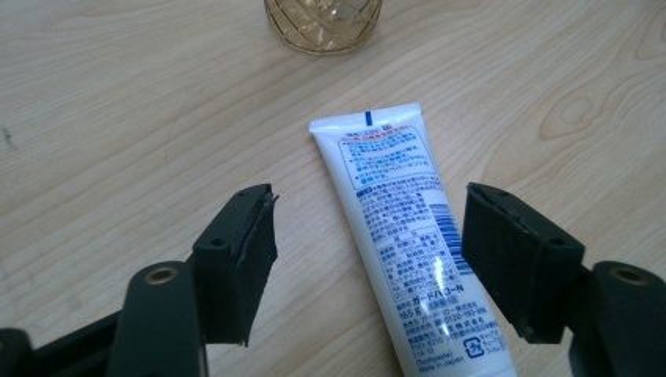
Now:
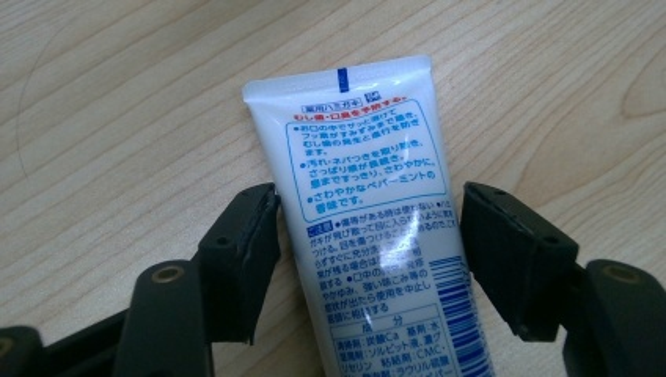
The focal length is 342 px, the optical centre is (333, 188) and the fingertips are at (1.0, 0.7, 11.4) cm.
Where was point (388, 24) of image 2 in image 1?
[392, 89]
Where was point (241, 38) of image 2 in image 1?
[303, 98]
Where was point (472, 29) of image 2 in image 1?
[442, 91]
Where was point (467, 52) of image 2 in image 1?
[441, 104]
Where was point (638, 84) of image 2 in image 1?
[548, 119]
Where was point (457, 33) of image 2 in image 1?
[434, 93]
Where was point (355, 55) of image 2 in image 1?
[374, 107]
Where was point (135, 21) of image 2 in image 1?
[239, 89]
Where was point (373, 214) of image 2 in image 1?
[394, 182]
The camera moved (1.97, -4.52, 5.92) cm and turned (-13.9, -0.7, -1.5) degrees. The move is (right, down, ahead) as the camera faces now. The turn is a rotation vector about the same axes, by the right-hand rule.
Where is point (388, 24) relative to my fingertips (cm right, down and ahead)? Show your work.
Same point in image 1: (392, 89)
Lens distortion: small
Without the rotation = (392, 89) rotated by (13.9, 0.7, 1.5) degrees = (407, -8)
Disparity in y = -8 - 24 = -32 px
Pixels from centre = -8 - 188 = -196 px
Depth = (focal length * move down - pixels from centre * move ahead) / disparity = (342 * (-4.52) - (-196) * 5.92) / (-32) = (-1545.84 - (-1160.32)) / (-32) = -385.52 / (-32) = 12.0 cm
Right of the camera = (x - centre x) * depth / focal length = (388 - 333) * 12.0 / 342 = 1.9 cm
Down from the camera = (y - centre y) * depth / focal length = (24 - 188) * 12.0 / 342 = -5.8 cm
Offset = (right, down, depth) - fingertips = (1.9, -5.8, 12.0) - (1.0, 0.7, 11.4) = (0.9, -6.5, 0.6) cm
Between the fingers? no
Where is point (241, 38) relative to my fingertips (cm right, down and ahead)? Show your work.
Same point in image 1: (303, 98)
Lens distortion: small
Without the rotation = (303, 98) rotated by (13.9, 0.7, 1.5) degrees = (308, 1)
Disparity in x = 308 - 241 = 67 px
Pixels from centre = 308 - 333 = -25 px
Depth = (focal length * move right - pixels from centre * move ahead) / disparity = (342 * 1.97 - (-25) * 5.92) / 67 = (673.74 - (-148)) / 67 = 821.74 / 67 = 12.3 cm
Right of the camera = (x - centre x) * depth / focal length = (241 - 333) * 12.3 / 342 = -3.3 cm
Down from the camera = (y - centre y) * depth / focal length = (38 - 188) * 12.3 / 342 = -5.4 cm
Offset = (right, down, depth) - fingertips = (-3.3, -5.4, 12.3) - (1.0, 0.7, 11.4) = (-4.3, -6.1, 0.9) cm
Between the fingers? no
